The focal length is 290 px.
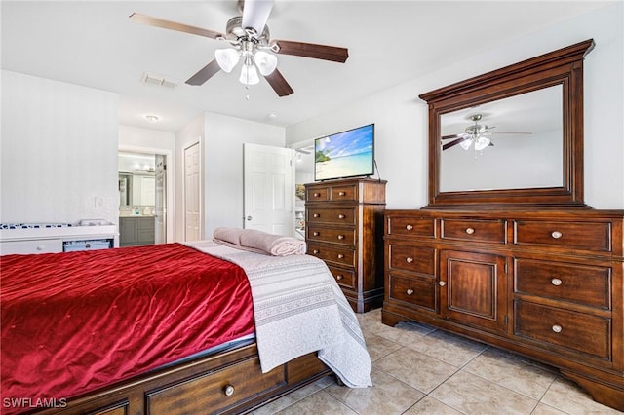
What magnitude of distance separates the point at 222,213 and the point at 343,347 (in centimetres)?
315

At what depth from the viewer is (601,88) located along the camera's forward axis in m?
1.99

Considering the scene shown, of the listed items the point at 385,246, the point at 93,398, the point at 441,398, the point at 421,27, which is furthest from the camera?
the point at 385,246

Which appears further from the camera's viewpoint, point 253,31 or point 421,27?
point 421,27

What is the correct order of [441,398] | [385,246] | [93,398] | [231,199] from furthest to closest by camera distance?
[231,199]
[385,246]
[441,398]
[93,398]

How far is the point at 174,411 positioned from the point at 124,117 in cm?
456

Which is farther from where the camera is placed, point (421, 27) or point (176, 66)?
point (176, 66)

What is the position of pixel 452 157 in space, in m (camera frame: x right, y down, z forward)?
(1.35, -0.48, 2.76)

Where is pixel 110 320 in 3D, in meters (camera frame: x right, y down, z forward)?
(-0.76, 0.43, 1.09)

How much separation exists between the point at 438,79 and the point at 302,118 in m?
2.17

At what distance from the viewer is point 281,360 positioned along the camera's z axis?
1.48 metres

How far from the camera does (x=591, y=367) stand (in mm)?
1660

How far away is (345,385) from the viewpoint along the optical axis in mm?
1756

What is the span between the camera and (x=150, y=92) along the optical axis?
3498 millimetres

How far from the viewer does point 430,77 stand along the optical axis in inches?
117

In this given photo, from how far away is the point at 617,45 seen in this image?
6.33 feet

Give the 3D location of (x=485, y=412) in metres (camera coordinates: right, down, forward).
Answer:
(0.93, 1.10, 1.54)

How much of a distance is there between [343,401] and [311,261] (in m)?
0.80

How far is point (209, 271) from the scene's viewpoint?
1458mm

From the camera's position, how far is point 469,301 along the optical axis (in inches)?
86.9

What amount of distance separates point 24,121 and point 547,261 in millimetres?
4884

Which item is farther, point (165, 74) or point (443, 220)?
point (165, 74)

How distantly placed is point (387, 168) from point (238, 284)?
245 centimetres
